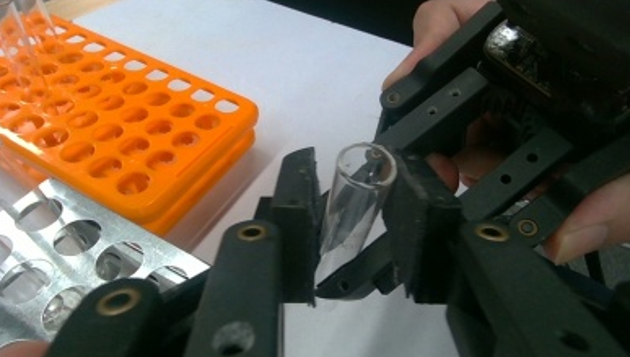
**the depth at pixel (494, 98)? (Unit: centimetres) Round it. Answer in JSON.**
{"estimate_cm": 12}

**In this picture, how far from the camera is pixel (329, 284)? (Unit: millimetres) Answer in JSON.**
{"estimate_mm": 117}

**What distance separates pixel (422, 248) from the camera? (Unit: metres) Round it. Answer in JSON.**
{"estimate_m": 0.08}

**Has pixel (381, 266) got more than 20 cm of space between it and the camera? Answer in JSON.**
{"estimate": false}

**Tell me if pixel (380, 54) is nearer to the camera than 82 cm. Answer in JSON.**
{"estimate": true}

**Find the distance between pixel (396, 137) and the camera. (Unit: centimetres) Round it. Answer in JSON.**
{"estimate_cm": 12}

